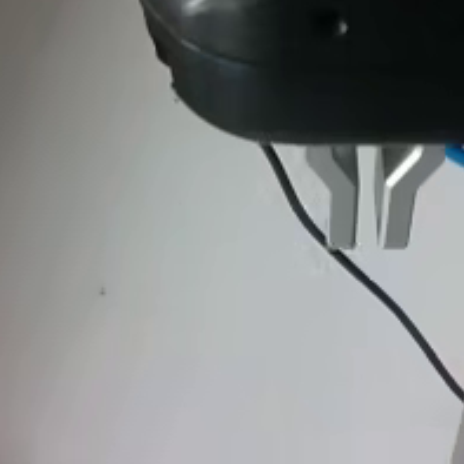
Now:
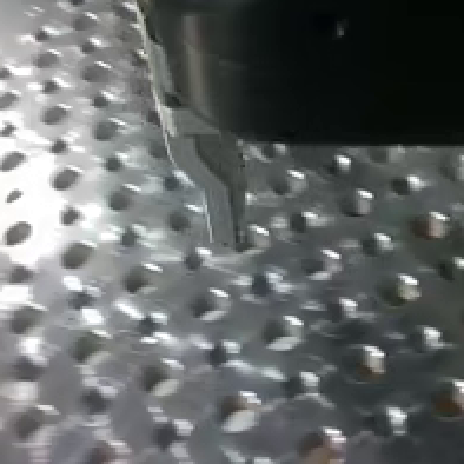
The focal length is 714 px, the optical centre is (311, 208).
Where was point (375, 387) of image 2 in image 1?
out of view
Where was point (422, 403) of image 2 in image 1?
out of view
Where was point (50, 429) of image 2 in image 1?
out of view
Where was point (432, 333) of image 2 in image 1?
out of view
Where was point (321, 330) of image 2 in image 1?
out of view
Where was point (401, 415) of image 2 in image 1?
out of view
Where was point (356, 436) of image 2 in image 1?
out of view
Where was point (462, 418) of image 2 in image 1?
out of view
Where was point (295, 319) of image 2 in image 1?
out of view
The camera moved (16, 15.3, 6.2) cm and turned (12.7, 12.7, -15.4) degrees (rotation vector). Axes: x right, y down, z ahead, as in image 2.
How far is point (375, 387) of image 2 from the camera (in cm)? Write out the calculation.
In image 1: out of view, so can't triangulate
Depth by eye ~ 15.4 cm
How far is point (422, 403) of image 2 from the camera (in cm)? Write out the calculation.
In image 1: out of view, so can't triangulate
Depth by eye ~ 15.0 cm
